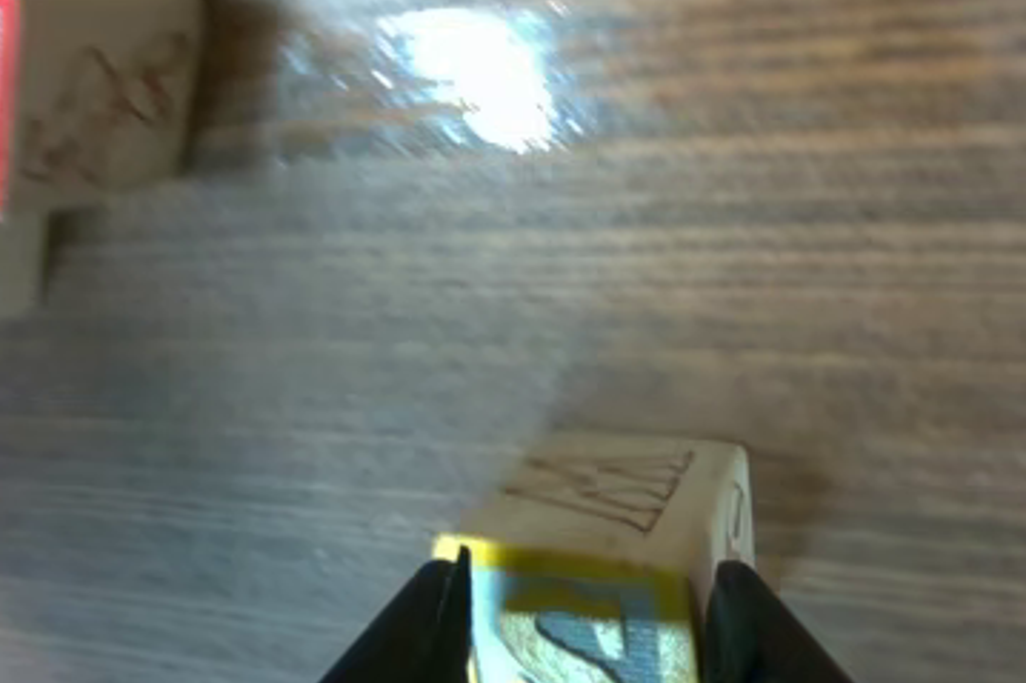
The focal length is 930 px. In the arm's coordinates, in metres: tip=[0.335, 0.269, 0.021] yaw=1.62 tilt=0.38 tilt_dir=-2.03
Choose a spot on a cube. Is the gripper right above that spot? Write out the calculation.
Cube: pixel (15, 44)
Spot straight below the gripper: (586, 606)
Offset right in the picture ≈ -0.071 m
Offset up in the picture ≈ 0.056 m
Picture right, in the arm's axes = (cos(yaw), sin(yaw)) = (cos(1.62), sin(1.62)) = (-0.049, 0.999)
Picture up, in the arm's axes = (-sin(yaw), cos(yaw)) = (-0.999, -0.049)
Move = offset right · picture right + offset up · picture up = -0.071 · (-0.049, 0.999) + 0.056 · (-0.999, -0.049) = (-0.052, -0.074) m
Goal = tip + move = (0.335, 0.269) + (-0.052, -0.074) = (0.283, 0.195) m
Length of the move = √((-0.052)² + (-0.074)²) = 0.090 m
Lined up (within 0.02 m)? 0.090 ≥ 0.02, so no
